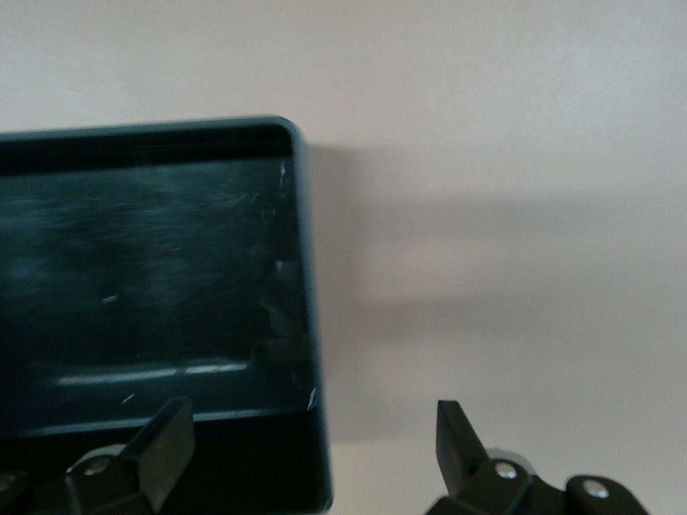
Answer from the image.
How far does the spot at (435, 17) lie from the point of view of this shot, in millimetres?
Depth: 281 millimetres.
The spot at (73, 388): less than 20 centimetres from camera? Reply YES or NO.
NO
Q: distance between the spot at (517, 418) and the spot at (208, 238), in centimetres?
It comes to 30.9 centimetres.
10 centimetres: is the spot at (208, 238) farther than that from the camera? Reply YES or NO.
YES
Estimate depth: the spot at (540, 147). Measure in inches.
Somewhere near 12.2 inches.
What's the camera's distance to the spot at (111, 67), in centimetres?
Roughly 27.5 centimetres from the viewpoint.
